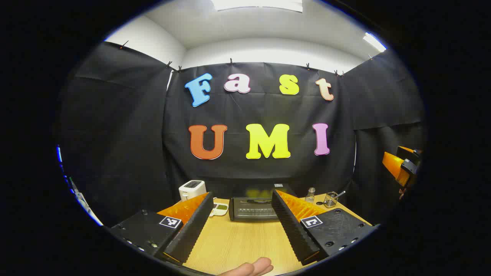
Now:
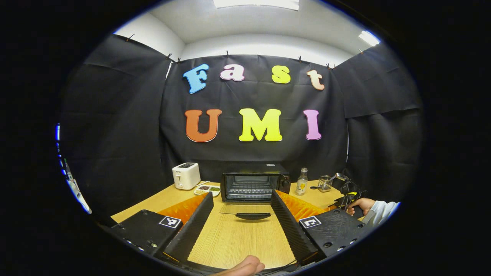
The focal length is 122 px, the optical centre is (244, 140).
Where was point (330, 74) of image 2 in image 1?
[338, 82]
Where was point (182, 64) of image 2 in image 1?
[184, 73]
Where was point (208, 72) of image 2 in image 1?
[211, 83]
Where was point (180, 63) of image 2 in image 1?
[181, 71]
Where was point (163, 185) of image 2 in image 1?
[170, 203]
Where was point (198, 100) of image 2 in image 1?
[202, 115]
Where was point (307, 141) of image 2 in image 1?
[316, 157]
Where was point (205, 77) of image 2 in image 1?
[208, 89]
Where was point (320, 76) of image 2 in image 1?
[329, 85]
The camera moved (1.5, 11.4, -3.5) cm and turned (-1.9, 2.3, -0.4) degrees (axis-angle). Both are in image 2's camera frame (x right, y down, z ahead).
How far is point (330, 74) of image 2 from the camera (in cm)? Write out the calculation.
Match in image 1: (338, 82)
Lens distortion: too large to triangulate
Depth ≈ 88.2 cm
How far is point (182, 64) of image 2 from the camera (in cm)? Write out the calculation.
Match in image 1: (184, 73)
Lens distortion: too large to triangulate
Depth ≈ 89.7 cm
